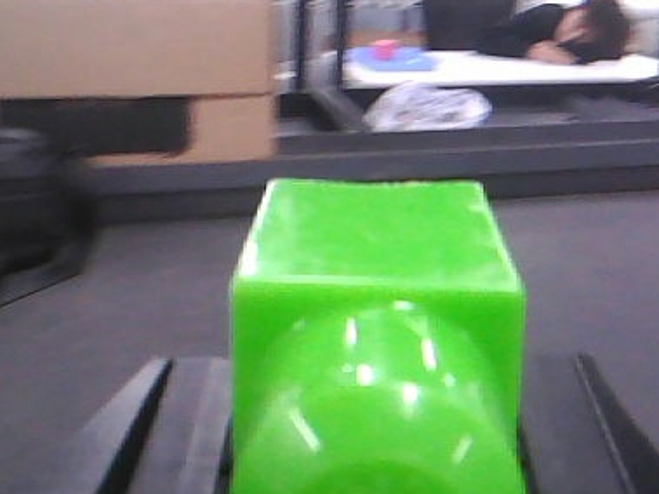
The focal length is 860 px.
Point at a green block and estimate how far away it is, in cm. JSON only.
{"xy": [376, 284], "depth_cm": 9.2}
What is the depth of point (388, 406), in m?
0.081
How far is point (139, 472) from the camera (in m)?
0.092
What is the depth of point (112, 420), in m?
0.099
